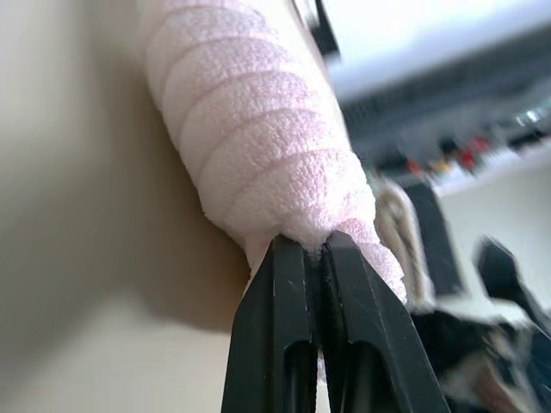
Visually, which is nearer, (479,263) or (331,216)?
(331,216)

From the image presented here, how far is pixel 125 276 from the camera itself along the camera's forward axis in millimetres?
80

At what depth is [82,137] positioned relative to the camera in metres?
0.081

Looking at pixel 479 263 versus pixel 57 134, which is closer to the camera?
pixel 57 134

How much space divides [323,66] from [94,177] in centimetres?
74.3

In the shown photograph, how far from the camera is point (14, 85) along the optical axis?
0.227 ft

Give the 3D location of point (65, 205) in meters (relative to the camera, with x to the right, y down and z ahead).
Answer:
(-0.045, -0.001, 0.072)

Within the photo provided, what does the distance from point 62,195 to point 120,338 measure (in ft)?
0.110

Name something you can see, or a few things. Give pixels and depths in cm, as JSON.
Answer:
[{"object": "pink towel", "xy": [250, 129], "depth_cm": 8.4}]

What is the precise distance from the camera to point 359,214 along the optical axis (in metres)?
0.093

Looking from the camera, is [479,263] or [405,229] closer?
[479,263]

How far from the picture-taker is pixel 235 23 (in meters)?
0.093

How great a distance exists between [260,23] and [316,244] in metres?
0.066

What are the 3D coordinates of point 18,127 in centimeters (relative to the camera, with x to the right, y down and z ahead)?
(-5.2, -1.6, 6.7)

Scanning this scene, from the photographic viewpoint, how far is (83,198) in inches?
3.02

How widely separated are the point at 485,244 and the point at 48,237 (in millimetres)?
292

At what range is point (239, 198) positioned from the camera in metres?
0.083

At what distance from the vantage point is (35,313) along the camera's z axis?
0.060m
